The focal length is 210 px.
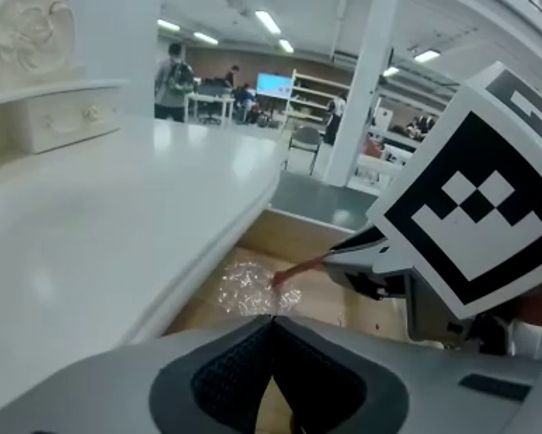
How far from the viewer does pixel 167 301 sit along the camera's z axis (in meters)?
0.10

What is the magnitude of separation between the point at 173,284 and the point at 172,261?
0.050 ft

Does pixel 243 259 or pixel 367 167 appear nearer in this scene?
pixel 243 259

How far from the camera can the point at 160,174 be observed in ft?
0.67

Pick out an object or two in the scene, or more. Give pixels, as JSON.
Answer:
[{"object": "thin pink stick", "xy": [311, 264]}]

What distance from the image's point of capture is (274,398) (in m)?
0.18

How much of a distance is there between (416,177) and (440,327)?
0.269 ft

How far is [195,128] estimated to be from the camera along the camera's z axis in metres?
0.40

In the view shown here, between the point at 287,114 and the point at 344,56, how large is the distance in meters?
1.81

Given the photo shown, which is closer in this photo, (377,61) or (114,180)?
(114,180)

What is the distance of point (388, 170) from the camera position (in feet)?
8.62

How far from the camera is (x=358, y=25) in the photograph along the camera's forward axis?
282.7cm

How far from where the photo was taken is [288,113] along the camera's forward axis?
166.12 inches

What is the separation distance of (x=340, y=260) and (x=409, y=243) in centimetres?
9.2

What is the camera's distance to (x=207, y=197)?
0.18m

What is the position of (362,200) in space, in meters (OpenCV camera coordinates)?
(1.067, -0.193, 2.344)

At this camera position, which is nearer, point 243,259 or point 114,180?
point 114,180

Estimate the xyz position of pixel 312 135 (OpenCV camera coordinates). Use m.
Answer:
(0.639, -1.255, 3.105)
